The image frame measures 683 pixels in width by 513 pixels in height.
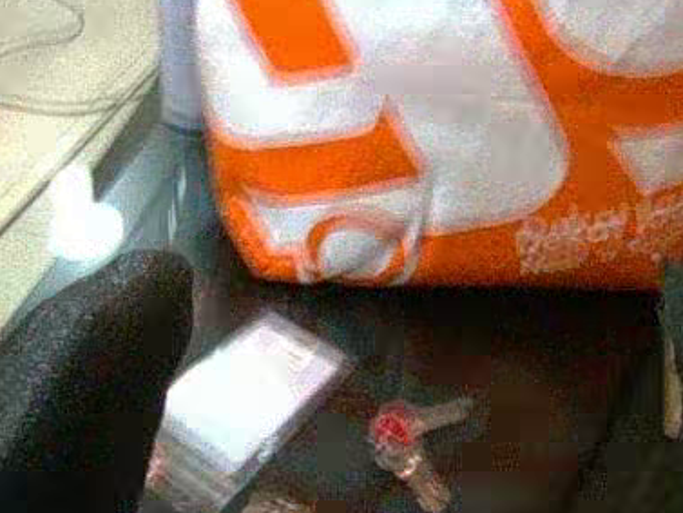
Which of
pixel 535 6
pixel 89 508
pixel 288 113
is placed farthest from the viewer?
pixel 288 113

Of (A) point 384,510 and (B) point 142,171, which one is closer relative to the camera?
(A) point 384,510

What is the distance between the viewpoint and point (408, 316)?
42.1cm

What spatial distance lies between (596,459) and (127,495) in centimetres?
31.9

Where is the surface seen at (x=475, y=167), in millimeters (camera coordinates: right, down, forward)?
(67, -44, 362)

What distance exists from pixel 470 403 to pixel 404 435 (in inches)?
1.62

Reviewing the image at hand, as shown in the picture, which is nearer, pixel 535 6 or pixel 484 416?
pixel 535 6

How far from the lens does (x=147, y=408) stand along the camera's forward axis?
0.087 metres

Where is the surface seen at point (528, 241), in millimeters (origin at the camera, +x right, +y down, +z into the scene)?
(100, -8, 390)

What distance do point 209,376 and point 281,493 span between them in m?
0.071

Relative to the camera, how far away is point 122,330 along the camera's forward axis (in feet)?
0.264

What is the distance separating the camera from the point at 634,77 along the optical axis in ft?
1.077

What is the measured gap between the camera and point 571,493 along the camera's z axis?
341 millimetres

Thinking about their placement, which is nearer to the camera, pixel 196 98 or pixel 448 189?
pixel 448 189

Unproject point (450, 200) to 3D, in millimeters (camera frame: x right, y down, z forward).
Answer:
(56, -29, 374)

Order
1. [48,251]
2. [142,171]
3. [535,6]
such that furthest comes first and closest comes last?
[142,171] → [48,251] → [535,6]

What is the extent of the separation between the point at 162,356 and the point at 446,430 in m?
0.292

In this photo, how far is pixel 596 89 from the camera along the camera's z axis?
1.092 ft

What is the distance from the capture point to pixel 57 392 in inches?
2.72

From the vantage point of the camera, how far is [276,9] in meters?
0.340

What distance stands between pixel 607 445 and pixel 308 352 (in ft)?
0.511

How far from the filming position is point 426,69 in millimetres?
334

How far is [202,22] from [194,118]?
170 millimetres
